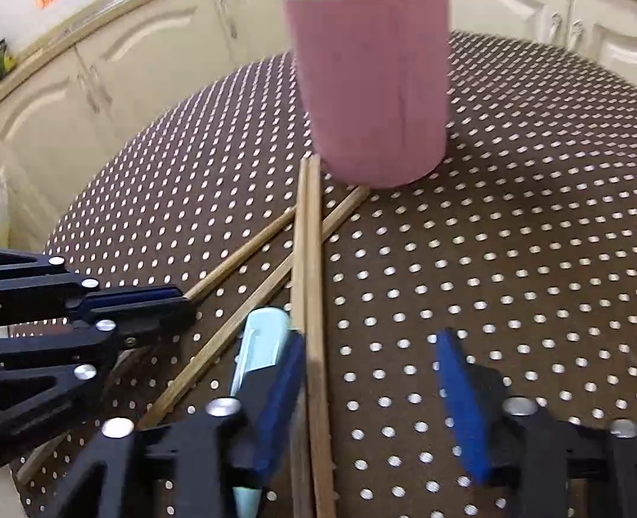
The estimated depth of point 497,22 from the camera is 58.0 centimetres.
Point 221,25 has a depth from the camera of 92.2 centimetres.
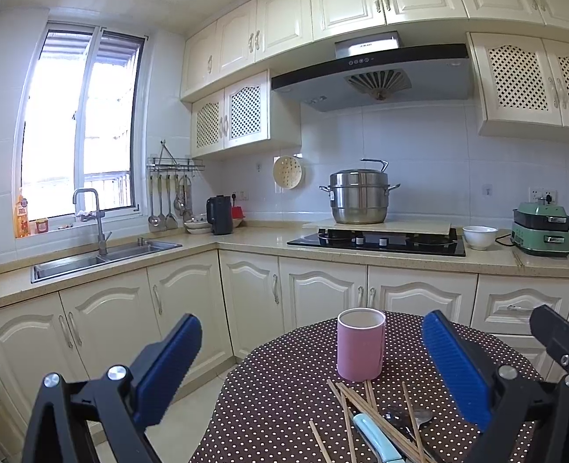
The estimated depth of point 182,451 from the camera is 85.6 centimetres.
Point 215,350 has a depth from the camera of 145.8 centimetres.
